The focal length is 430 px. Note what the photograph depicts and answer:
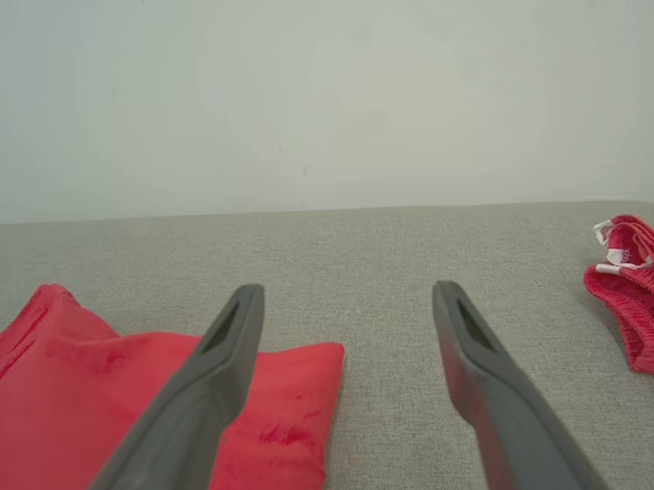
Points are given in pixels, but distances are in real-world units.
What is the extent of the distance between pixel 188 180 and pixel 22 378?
514 mm

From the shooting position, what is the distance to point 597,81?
55.6 cm

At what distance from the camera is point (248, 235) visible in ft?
1.505

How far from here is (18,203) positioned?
29.91 inches

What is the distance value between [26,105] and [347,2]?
498 mm

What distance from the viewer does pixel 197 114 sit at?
2.136 feet

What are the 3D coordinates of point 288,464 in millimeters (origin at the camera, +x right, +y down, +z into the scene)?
(-18, 104, 195)

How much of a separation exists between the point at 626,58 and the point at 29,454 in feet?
2.346

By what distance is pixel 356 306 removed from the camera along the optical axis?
0.321 m

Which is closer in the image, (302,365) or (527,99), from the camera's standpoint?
(302,365)

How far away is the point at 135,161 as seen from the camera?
2.287 feet

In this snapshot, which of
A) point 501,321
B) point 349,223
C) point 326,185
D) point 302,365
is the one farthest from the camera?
point 326,185

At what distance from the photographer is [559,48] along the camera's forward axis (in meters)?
0.547

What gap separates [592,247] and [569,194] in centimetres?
29.4

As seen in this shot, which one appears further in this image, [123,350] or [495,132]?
[495,132]

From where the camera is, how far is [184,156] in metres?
0.684

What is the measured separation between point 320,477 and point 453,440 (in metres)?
0.075

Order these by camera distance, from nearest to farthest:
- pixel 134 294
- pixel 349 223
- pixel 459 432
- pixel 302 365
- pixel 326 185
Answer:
pixel 459 432
pixel 302 365
pixel 134 294
pixel 349 223
pixel 326 185

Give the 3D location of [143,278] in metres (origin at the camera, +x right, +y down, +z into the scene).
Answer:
(-0.162, 0.030, 0.390)

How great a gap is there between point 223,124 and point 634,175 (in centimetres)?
61.0

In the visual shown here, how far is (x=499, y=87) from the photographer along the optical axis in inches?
22.76

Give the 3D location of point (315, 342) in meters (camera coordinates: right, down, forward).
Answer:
(-0.008, 0.067, 0.290)
